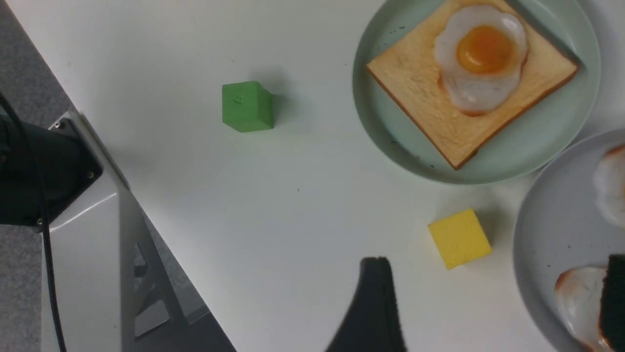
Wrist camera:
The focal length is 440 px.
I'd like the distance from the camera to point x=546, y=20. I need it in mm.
About 359 millimeters from the camera.
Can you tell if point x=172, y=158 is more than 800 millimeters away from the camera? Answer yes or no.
No
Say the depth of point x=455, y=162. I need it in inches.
Its depth is about 14 inches.
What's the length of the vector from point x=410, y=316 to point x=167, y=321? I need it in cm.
Estimated: 37 centimeters.
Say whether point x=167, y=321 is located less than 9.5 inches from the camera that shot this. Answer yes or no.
No
